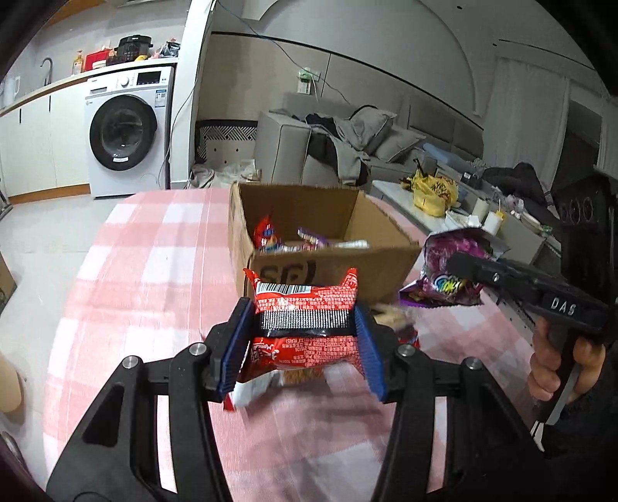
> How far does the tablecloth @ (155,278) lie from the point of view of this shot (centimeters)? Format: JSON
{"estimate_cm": 30.9}
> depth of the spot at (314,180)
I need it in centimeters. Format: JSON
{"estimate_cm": 204.4}
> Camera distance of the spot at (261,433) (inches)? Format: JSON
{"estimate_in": 6.5}
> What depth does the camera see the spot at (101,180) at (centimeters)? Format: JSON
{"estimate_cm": 161.5}
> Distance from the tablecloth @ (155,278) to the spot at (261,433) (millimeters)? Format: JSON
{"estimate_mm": 264}
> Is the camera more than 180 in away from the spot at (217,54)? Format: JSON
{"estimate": false}
